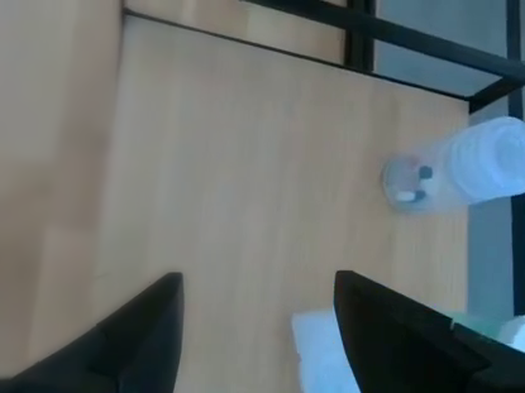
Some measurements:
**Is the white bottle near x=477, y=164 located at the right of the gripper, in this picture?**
yes

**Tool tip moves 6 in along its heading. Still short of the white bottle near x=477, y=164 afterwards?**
no

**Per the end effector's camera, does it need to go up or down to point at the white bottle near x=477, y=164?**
up

